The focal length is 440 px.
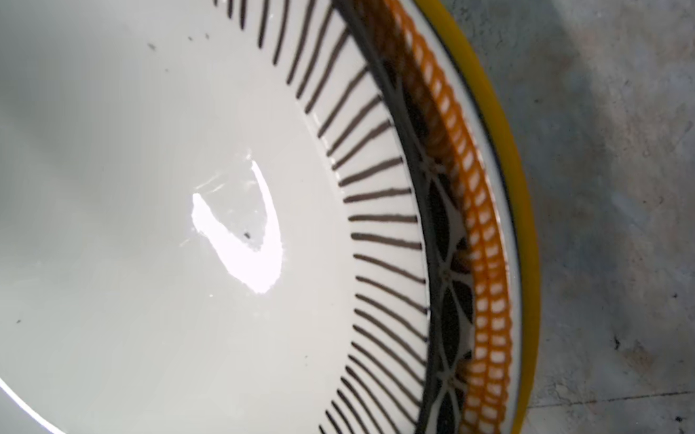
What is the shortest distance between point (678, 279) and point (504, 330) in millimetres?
65

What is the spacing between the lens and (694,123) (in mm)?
107

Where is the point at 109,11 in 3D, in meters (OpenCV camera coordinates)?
(-0.055, -0.045, 0.112)

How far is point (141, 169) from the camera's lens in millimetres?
124

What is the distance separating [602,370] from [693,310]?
29 mm

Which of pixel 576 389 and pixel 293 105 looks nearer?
pixel 293 105

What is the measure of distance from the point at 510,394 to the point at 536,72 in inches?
3.19

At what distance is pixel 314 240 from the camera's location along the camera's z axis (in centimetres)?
10.9

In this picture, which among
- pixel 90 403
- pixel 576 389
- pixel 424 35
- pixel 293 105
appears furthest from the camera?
pixel 90 403

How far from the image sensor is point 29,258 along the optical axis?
14.3cm

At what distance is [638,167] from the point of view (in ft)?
0.371

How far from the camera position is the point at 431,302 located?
0.294ft

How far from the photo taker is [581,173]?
4.66 inches

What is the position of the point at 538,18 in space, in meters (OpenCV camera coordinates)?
(0.052, -0.051, 0.118)

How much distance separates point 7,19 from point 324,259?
0.097 m

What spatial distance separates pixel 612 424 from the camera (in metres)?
0.123

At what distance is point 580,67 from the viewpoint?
0.379 ft

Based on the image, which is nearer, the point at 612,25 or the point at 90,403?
the point at 612,25

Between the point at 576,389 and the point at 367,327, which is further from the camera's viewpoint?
the point at 576,389

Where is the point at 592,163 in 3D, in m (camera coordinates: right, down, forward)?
(0.068, -0.014, 0.117)

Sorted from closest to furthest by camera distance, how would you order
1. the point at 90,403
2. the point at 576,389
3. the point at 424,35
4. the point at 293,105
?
1. the point at 424,35
2. the point at 293,105
3. the point at 576,389
4. the point at 90,403

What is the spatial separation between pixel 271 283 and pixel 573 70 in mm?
97
